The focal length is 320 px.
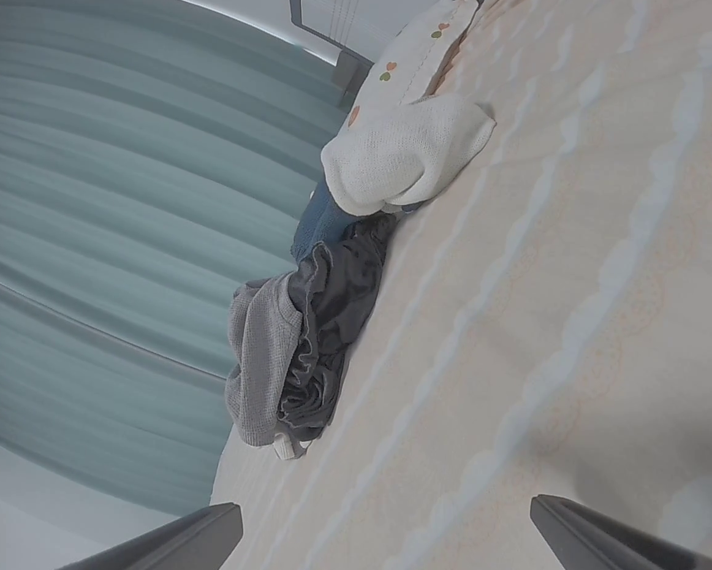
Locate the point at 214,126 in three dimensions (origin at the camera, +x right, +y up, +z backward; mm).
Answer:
(-643, 737, -1359)

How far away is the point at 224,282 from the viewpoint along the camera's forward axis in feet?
5.216

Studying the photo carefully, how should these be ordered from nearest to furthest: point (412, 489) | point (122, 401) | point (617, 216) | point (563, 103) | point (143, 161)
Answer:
point (617, 216), point (412, 489), point (563, 103), point (143, 161), point (122, 401)

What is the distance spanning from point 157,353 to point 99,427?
33.77 inches

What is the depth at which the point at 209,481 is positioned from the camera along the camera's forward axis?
1.992 metres

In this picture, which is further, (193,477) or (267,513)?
(193,477)

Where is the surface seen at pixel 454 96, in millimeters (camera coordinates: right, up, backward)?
(89, 182, -281)

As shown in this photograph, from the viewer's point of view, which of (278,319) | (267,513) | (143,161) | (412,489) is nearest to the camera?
(412,489)

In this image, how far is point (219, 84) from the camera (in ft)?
4.272

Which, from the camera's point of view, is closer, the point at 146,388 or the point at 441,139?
the point at 441,139

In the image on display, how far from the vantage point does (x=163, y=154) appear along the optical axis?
4.432 feet

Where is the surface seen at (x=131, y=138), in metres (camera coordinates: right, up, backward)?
(-1.044, 0.724, -1.294)

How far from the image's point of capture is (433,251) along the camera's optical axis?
10.76 inches

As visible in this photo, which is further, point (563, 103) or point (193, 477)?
point (193, 477)

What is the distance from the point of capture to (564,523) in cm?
5.7

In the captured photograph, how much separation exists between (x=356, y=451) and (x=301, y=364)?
0.121m

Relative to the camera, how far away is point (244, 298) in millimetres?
382

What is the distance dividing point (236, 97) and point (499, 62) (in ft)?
4.460

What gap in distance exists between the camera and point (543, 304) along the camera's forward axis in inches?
5.43

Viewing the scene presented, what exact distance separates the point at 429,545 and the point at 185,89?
68.72 inches

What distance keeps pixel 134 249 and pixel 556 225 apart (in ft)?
5.906

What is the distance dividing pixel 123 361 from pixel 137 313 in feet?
1.150

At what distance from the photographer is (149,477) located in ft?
6.235
